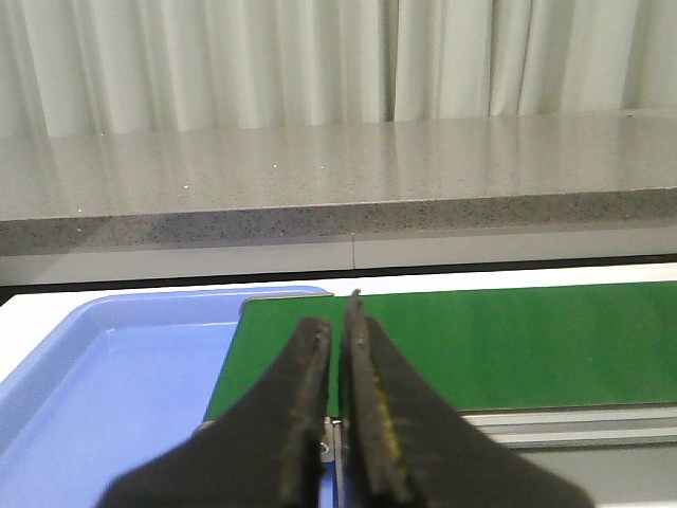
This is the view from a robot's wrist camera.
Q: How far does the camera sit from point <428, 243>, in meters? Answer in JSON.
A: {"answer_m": 0.625}
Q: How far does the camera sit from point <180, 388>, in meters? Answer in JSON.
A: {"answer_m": 0.441}
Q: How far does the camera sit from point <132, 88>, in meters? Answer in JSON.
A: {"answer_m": 1.139}
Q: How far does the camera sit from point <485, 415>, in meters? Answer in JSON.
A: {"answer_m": 0.299}
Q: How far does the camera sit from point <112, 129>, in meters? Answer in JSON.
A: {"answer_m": 1.188}
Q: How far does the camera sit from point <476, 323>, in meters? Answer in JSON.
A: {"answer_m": 0.389}
